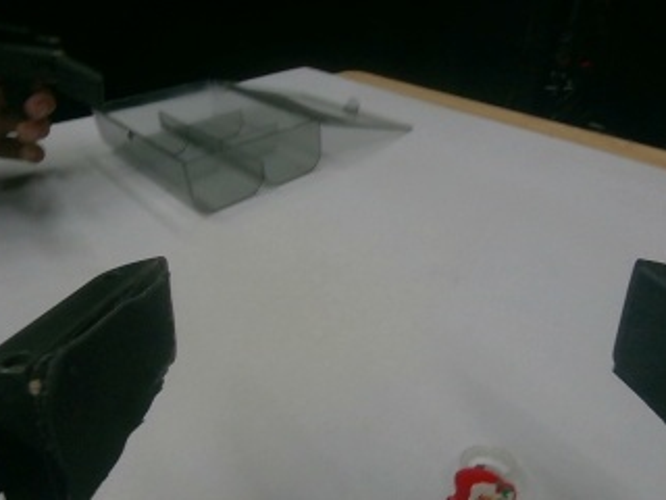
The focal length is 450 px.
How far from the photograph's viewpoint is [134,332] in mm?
74

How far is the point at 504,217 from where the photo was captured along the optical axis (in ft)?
1.04

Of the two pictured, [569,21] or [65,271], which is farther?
[569,21]

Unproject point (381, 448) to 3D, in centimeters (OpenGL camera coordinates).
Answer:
(2.0, -8.0, -18.0)

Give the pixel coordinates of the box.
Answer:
(221, 140)

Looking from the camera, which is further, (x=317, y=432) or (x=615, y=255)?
(x=615, y=255)

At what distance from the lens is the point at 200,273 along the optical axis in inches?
11.00

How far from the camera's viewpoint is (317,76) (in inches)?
25.35

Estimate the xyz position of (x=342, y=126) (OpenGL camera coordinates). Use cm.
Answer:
(1.0, 13.0, -47.6)

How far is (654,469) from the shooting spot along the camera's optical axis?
0.17 metres

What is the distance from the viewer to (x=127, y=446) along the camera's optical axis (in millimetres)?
187

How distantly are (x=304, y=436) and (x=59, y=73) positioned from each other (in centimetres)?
31.0

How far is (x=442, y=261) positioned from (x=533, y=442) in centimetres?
12.3

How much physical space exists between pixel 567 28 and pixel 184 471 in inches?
63.04

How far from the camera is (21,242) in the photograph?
31.7cm

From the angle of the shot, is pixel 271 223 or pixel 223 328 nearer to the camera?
pixel 223 328

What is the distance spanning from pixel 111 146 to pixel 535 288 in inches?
15.14

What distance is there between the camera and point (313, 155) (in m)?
0.38
